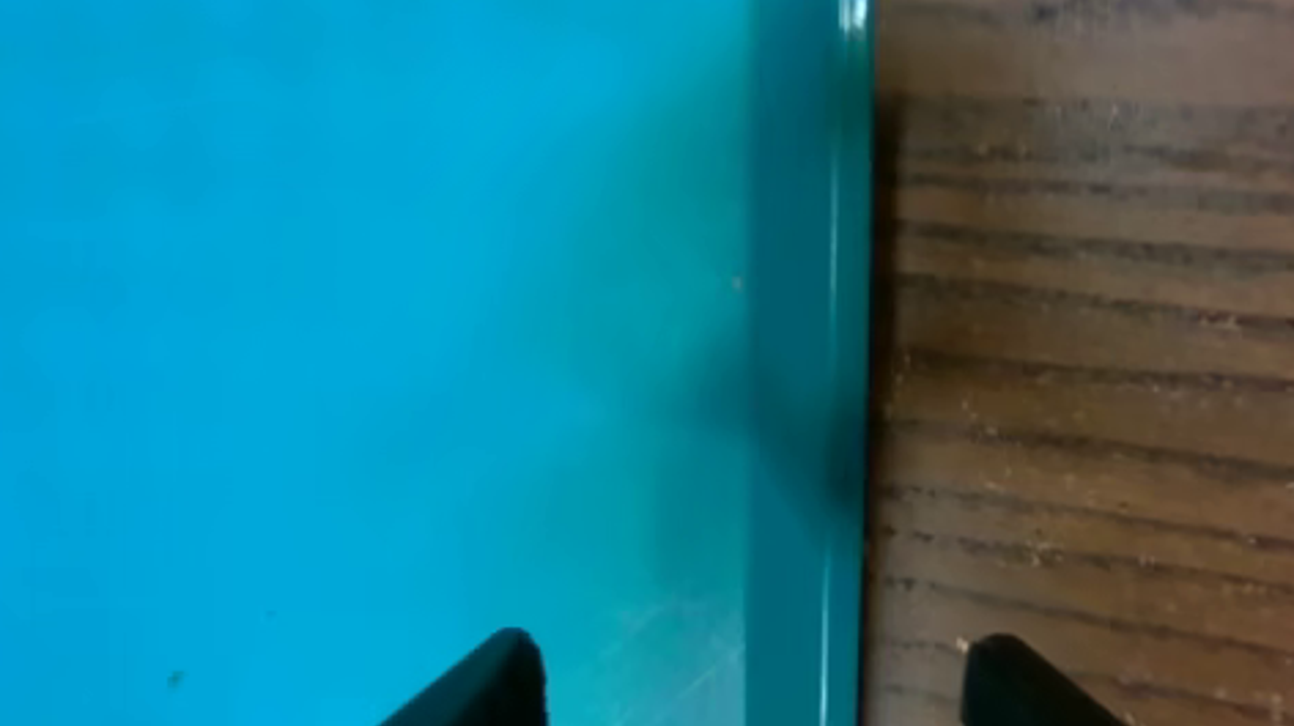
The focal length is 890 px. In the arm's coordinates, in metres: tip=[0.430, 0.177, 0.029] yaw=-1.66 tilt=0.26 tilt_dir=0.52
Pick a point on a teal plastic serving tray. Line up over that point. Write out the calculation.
Teal plastic serving tray: at (379, 141)
Spot straight below the gripper: (787, 549)
Offset right in the picture ≈ -0.059 m
Offset up in the picture ≈ 0.058 m
Picture right, in the arm's axes = (cos(yaw), sin(yaw)) = (cos(-1.66), sin(-1.66)) = (-0.089, -0.996)
Picture up, in the arm's axes = (-sin(yaw), cos(yaw)) = (0.996, -0.089)
Move = offset right × picture right + offset up × picture up = -0.059 × (-0.089, -0.996) + 0.058 × (0.996, -0.089) = (0.063, 0.054) m
Goal = tip + move = (0.430, 0.177) + (0.063, 0.054) = (0.493, 0.231) m
Length of the move = √(0.063² + 0.054²) = 0.083 m
Lined up to begin with (within 0.02 m)? 0.083 ≥ 0.02, so no
